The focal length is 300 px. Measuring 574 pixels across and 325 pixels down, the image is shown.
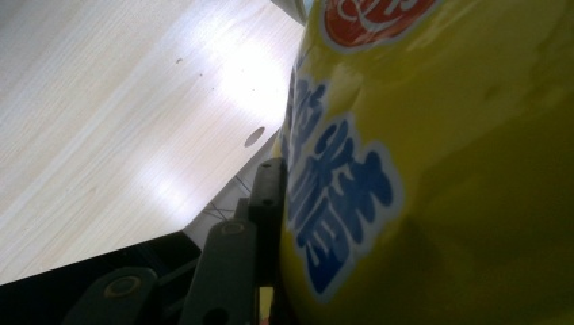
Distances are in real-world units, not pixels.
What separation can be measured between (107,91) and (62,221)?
17.3cm

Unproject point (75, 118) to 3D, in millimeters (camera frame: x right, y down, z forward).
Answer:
(-160, -33, 222)

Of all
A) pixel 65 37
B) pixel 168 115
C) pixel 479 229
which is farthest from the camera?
pixel 168 115

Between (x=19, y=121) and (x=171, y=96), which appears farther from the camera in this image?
(x=171, y=96)

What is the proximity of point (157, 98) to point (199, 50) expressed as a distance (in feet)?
0.19

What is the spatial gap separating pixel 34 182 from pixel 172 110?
5.01 inches

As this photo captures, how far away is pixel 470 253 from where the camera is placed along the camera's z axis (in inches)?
1.93

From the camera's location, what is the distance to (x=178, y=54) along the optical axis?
24.5 centimetres

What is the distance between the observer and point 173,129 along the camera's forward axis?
30.6cm

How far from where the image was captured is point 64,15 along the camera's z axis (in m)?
0.16

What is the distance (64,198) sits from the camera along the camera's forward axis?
28.2 centimetres

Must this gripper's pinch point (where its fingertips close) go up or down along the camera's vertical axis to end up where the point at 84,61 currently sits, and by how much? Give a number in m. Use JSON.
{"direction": "up", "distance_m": 0.073}

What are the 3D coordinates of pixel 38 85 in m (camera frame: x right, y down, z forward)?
(-0.155, -0.048, 0.182)

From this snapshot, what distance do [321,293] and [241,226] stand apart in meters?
0.03

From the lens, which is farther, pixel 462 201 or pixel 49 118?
pixel 49 118

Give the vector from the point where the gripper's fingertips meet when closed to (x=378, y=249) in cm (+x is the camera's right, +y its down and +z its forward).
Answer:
(0.9, 1.0, -5.5)

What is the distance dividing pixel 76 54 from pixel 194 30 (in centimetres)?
8.8

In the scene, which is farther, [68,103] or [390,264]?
[68,103]

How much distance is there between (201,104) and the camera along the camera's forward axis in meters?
0.31

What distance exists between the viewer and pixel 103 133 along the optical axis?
252 millimetres

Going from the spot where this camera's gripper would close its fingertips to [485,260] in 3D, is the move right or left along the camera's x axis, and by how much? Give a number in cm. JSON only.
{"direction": "right", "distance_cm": 2.4}

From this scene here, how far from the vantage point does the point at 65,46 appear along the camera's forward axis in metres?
0.17

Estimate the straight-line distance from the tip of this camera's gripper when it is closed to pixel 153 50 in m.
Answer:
0.18

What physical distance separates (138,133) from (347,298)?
272mm

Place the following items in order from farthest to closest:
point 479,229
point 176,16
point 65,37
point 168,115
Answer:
point 168,115 > point 176,16 > point 65,37 > point 479,229

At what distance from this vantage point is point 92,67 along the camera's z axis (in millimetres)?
199

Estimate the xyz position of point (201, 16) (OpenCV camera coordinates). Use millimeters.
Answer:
(-68, -116, 235)
